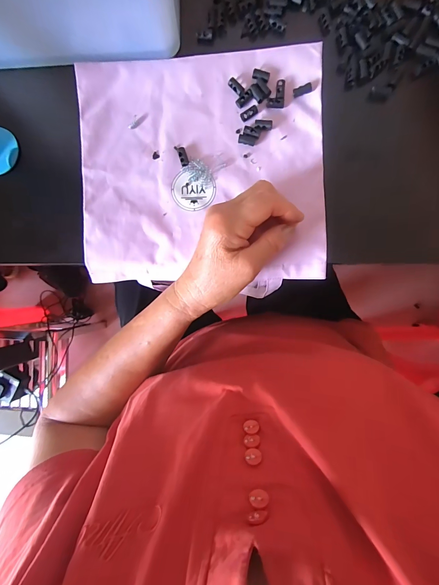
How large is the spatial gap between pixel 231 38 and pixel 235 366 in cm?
35.8

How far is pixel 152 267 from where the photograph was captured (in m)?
0.317

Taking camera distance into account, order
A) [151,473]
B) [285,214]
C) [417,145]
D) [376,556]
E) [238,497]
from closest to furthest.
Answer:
[376,556]
[238,497]
[151,473]
[285,214]
[417,145]

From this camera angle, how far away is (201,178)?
30.8 centimetres

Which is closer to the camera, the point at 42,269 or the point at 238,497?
the point at 238,497

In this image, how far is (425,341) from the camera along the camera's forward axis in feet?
3.157

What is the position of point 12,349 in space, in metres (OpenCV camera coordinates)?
(-0.545, 0.150, 0.746)

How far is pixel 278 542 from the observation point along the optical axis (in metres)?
0.146

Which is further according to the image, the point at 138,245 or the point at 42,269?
the point at 42,269

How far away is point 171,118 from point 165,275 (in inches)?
6.82

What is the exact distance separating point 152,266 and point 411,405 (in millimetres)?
264

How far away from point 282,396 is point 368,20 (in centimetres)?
38.3

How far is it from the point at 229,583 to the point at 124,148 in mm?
366

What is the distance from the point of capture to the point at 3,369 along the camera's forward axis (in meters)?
0.728

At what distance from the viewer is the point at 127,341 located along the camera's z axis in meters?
0.293

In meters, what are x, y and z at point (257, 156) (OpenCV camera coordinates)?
(0.041, -0.146, 0.305)

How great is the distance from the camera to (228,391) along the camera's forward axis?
242 mm

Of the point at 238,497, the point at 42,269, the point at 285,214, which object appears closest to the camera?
the point at 238,497

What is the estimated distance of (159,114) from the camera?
0.313 m

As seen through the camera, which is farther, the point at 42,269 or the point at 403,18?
the point at 42,269

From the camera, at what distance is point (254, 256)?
24.2 cm

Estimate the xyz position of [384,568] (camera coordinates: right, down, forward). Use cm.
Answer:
(7.9, 13.2, 13.6)

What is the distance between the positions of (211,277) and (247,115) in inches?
7.43
